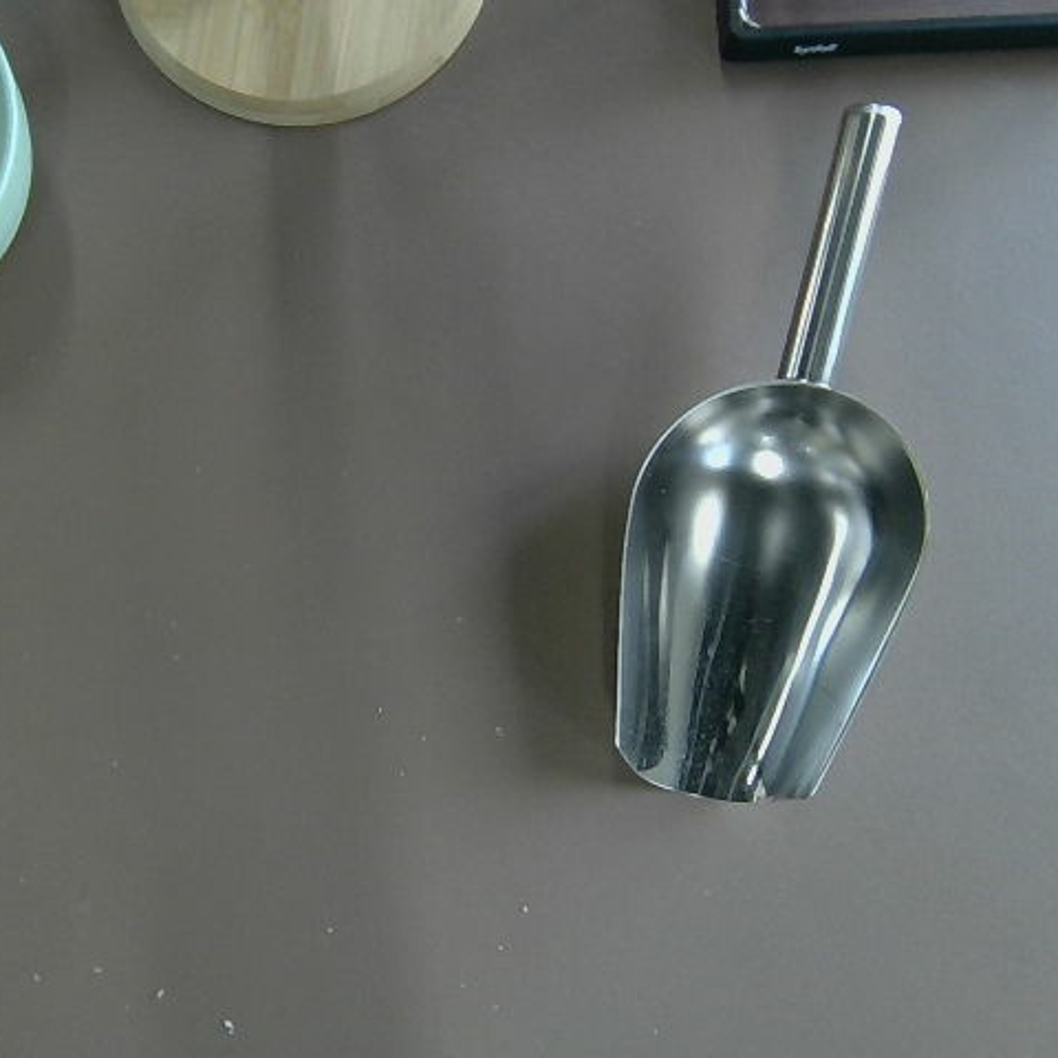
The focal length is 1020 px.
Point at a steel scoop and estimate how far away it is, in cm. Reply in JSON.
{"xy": [761, 596], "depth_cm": 35.3}
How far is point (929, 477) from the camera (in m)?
0.37
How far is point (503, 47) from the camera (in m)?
0.40
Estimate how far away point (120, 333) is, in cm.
38.9
